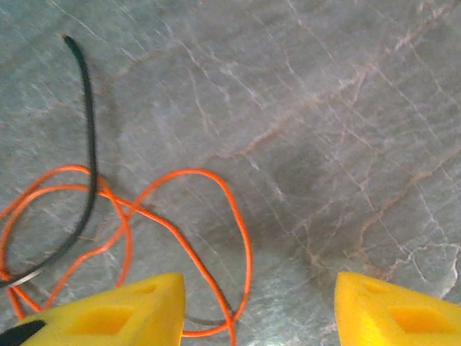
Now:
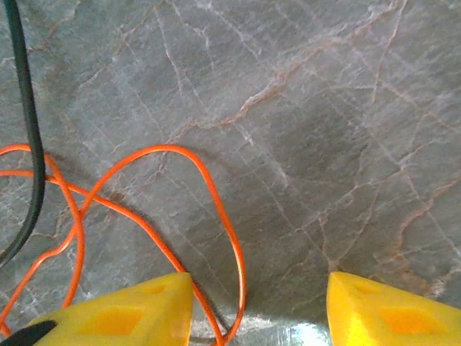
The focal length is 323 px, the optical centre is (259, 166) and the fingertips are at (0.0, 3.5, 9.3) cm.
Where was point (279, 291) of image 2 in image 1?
[275, 279]
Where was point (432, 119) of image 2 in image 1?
[381, 155]
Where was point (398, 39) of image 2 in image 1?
[358, 102]
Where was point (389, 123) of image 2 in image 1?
[353, 158]
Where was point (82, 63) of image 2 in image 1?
[130, 106]
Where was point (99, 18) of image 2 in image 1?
[146, 75]
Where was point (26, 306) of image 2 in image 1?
[62, 298]
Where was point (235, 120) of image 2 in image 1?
[246, 152]
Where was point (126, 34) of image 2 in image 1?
[166, 87]
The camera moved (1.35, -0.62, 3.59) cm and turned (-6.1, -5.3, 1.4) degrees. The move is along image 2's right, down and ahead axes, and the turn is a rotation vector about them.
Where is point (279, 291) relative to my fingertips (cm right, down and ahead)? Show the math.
In image 1: (275, 279)
Lens distortion: small
Without the rotation = (275, 279) rotated by (6.1, 5.3, -1.4) degrees = (307, 242)
Parallax in y = 242 - 291 = -49 px
Pixels from centre = 242 - 166 = 76 px
Depth = (focal length * move down - pixels from centre * move ahead) / parallax = (323 * (-0.62) - 76 * 3.59) / (-49) = (-200.26 - 272.84) / (-49) = -473.1 / (-49) = 9.7 cm
Right of the camera = (x - centre x) * depth / focal length = (279 - 259) * 9.7 / 323 = 0.6 cm
Down from the camera = (y - centre y) * depth / focal length = (291 - 166) * 9.7 / 323 = 3.8 cm
Offset = (right, down, depth) - fingertips = (0.6, 3.8, 9.7) - (0.0, 3.5, 9.3) = (0.6, 0.3, 0.4) cm
Is that point where the fingertips would close? yes
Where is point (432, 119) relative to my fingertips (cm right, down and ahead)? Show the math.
In image 1: (381, 155)
Lens distortion: small
Without the rotation = (381, 155) rotated by (6.1, 5.3, -1.4) degrees = (417, 116)
Parallax in x = 417 - 432 = -15 px
Pixels from centre = 417 - 259 = 158 px
Depth = (focal length * move right - pixels from centre * move ahead) / parallax = (323 * 1.35 - 158 * 3.59) / (-15) = (436.05 - 567.22) / (-15) = -131.17 / (-15) = 8.7 cm
Right of the camera = (x - centre x) * depth / focal length = (432 - 259) * 8.7 / 323 = 4.7 cm
Down from the camera = (y - centre y) * depth / focal length = (119 - 166) * 8.7 / 323 = -1.3 cm
Offset = (right, down, depth) - fingertips = (4.7, -1.3, 8.7) - (0.0, 3.5, 9.3) = (4.7, -4.8, -0.6) cm
Is that point where the fingertips would close? no
